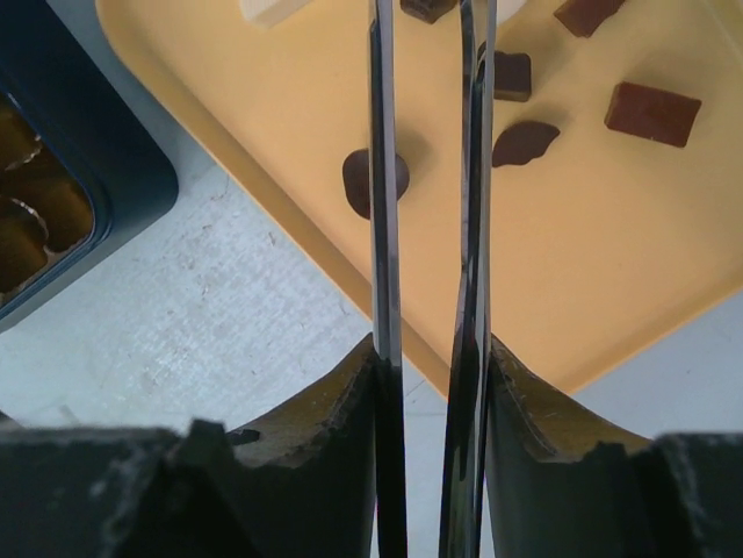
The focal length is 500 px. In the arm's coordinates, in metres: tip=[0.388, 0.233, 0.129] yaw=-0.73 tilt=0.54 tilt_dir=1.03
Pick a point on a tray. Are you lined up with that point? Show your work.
Tray: pixel (641, 226)
Going straight down, the gripper lands at: (457, 235)
Gap right in the image: about 0.092 m
Gap up in the image: about 0.006 m
Image right, in the arm's axes = (cos(yaw), sin(yaw)) = (cos(-0.73), sin(-0.73)) = (0.745, -0.667)
Image up, in the arm's axes = (-sin(yaw), cos(yaw)) = (0.667, 0.745)
Move = gap right * image right + gap up * image up = 0.092 * (0.745, -0.667) + 0.006 * (0.667, 0.745) = (0.073, -0.057) m
Target = tip + move = (0.388, 0.233) + (0.073, -0.057) = (0.461, 0.176) m
Distance to move = sqrt(0.073^2 + (-0.057)^2) = 0.093 m
Lined up (within 0.02 m)? 0.093 >= 0.02, so no
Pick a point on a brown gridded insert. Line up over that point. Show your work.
Brown gridded insert: pixel (12, 241)
Going straight down, the gripper lands at: (457, 235)
Gap right in the image: about -0.237 m
Gap up in the image: about -0.002 m
Image right, in the arm's axes = (cos(yaw), sin(yaw)) = (cos(-0.73), sin(-0.73)) = (0.745, -0.667)
Image up, in the arm's axes = (-sin(yaw), cos(yaw)) = (0.667, 0.745)
Move = gap right * image right + gap up * image up = -0.237 * (0.745, -0.667) + (-0.002) * (0.667, 0.745) = (-0.178, 0.157) m
Target = tip + move = (0.388, 0.233) + (-0.178, 0.157) = (0.210, 0.390) m
Distance to move = sqrt((-0.178)^2 + 0.157^2) = 0.237 m
Lined up already (within 0.02 m)? 0.237 >= 0.02, so no
